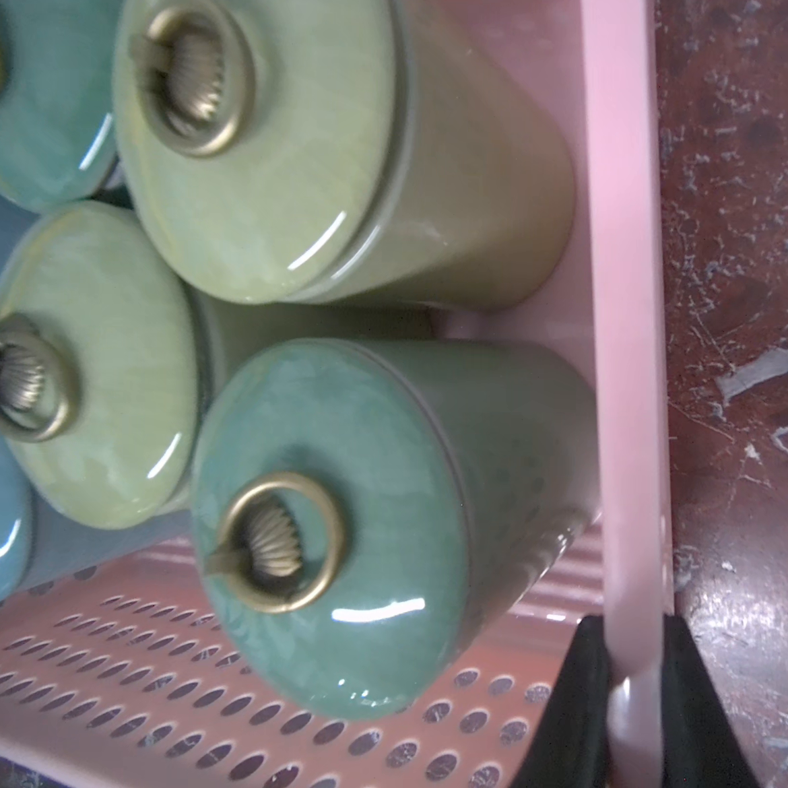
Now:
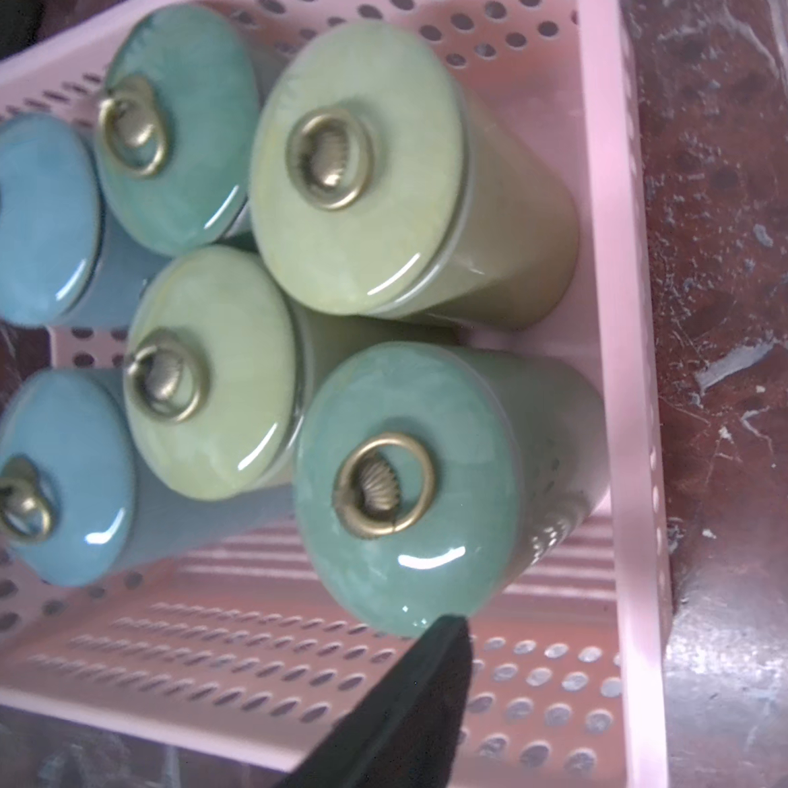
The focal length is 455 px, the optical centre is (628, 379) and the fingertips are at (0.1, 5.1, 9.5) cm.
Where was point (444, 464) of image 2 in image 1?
[359, 519]
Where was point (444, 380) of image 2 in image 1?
[370, 398]
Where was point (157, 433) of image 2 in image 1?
[27, 447]
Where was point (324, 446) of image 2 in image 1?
[218, 479]
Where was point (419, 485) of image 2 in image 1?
[323, 548]
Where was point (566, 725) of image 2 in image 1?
out of view
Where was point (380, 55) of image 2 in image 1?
out of view
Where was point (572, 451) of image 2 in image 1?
[562, 464]
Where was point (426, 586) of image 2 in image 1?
[365, 652]
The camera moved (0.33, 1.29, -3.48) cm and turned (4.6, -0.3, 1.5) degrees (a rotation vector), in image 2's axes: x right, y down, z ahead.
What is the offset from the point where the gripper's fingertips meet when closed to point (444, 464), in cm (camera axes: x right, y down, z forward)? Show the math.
Same point in image 1: (359, 519)
Lens distortion: small
Without the rotation = (359, 519) rotated by (-4.6, 0.3, -1.5) degrees = (359, 567)
Disparity in y = 567 - 464 = 103 px
Pixels from centre = 567 - 379 = 188 px
Depth = (focal length × move down - pixels from centre × move ahead) / disparity = (455 × 1.29 - 188 × (-3.48)) / 103 = (586.95 - (-654.24)) / 103 = 1241.19 / 103 = 12.1 cm
Right of the camera ≈ -4.9 cm
Down from the camera ≈ 2.1 cm
Offset = (right, down, depth) - fingertips = (-4.9, 2.1, 12.1) - (0.1, 5.1, 9.5) = (-5.0, -3.0, 2.6) cm
Between the fingers? no
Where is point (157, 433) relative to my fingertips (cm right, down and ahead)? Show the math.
Same point in image 1: (27, 447)
Lens distortion: small
Without the rotation = (27, 447) rotated by (-4.6, 0.3, -1.5) degrees = (26, 500)
Disparity in x = 26 - 157 = -131 px
Pixels from centre = 26 - 628 = -602 px
Depth = (focal length × move right - pixels from centre × move ahead) / disparity = (455 × 0.33 - (-602) × (-3.48)) / (-131) = (150.15 - 2094.96) / (-131) = -1944.81 / (-131) = 14.8 cm
Right of the camera = (x - centre x) × depth / focal length = (157 - 628) × 14.8 / 455 = -15.3 cm
Down from the camera = (y - centre y) × depth / focal length = (433 - 379) × 14.8 / 455 = 1.8 cm
Offset = (right, down, depth) - fingertips = (-15.3, 1.8, 14.8) - (0.1, 5.1, 9.5) = (-15.4, -3.3, 5.3) cm
Between the fingers? no
